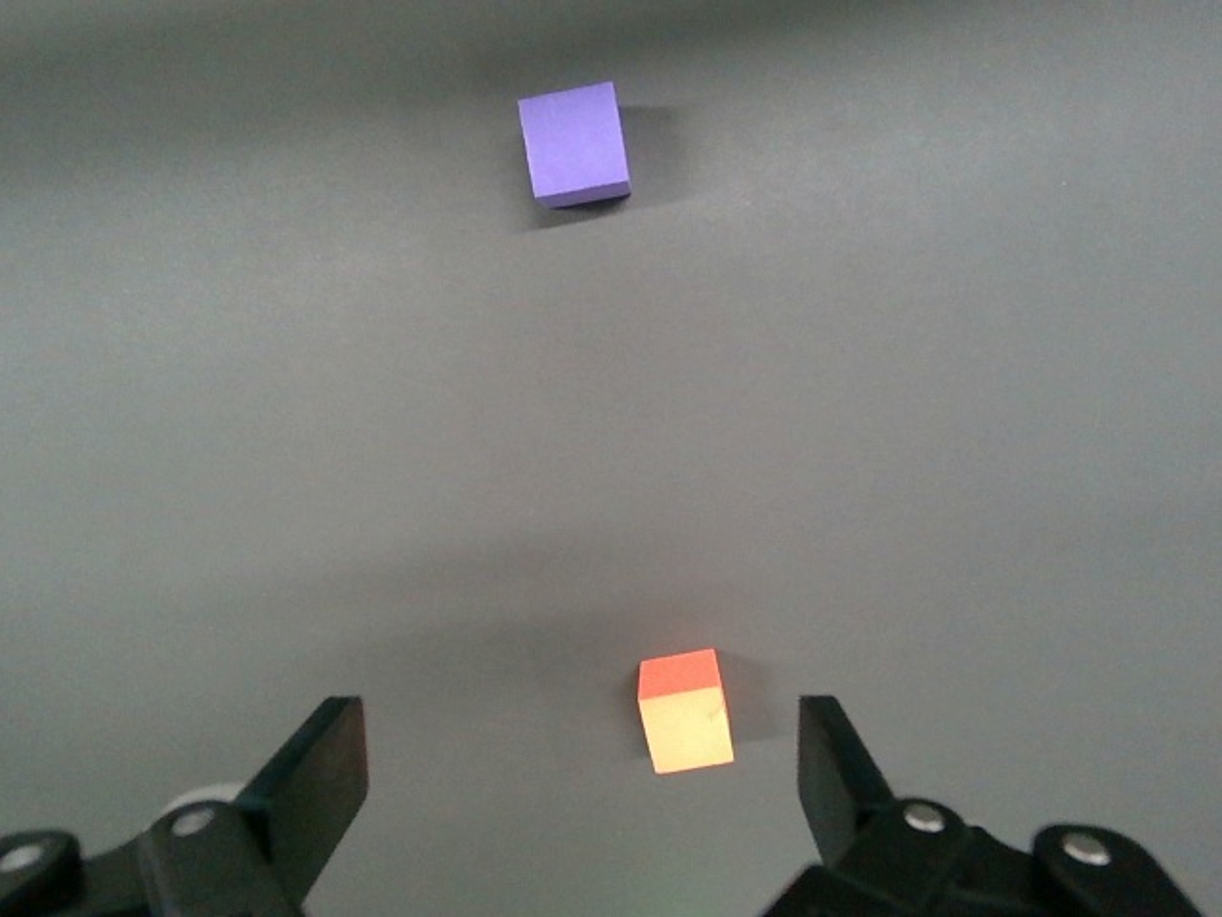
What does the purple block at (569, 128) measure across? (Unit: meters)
Roughly 0.060 meters.

